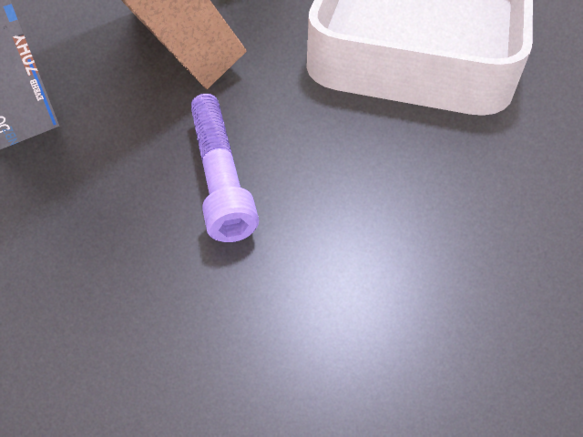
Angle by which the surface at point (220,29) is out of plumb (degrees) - 0°
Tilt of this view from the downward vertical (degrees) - 39°
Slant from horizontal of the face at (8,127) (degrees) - 90°
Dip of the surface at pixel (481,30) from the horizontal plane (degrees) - 0°
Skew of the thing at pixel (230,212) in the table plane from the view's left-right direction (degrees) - 76°
